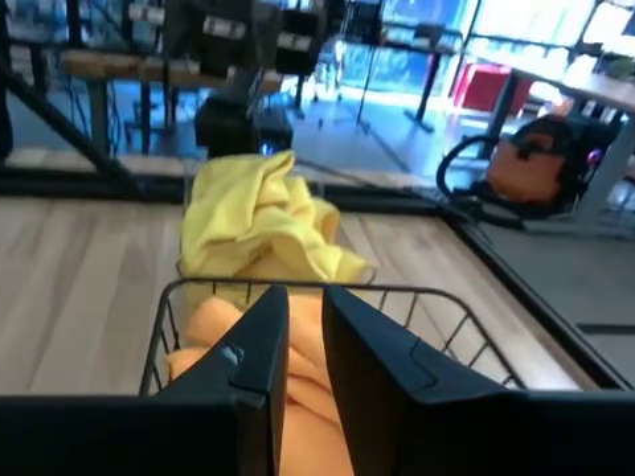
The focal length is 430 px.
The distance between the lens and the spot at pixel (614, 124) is 2.814 meters.
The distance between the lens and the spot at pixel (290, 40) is 0.411 meters.
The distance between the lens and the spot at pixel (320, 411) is 0.253 meters.
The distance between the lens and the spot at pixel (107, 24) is 1.568 meters.
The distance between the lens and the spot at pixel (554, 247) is 2.591 meters.
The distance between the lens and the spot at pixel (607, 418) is 0.039 meters.
